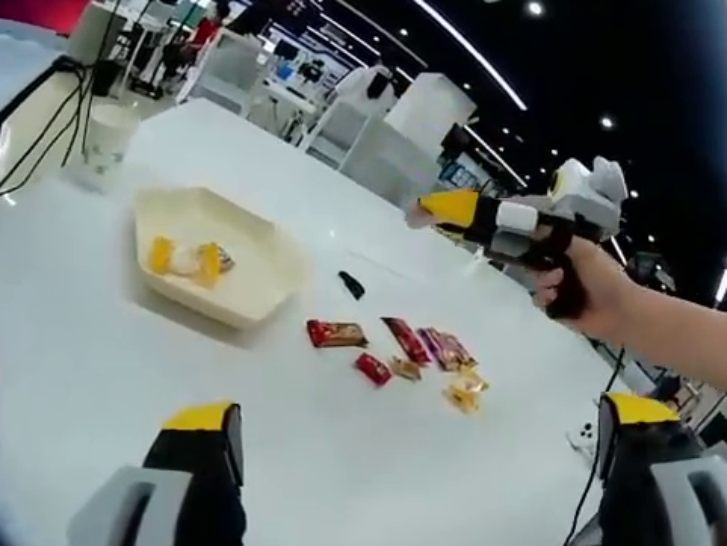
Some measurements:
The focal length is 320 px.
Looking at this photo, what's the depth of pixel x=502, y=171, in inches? 186.2 inches
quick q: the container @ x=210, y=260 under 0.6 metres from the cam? yes
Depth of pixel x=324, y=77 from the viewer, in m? 4.884 metres
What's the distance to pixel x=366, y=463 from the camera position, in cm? 24.0 centimetres
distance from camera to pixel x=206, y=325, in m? 0.262 metres
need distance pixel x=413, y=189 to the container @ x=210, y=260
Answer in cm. 119.0 centimetres
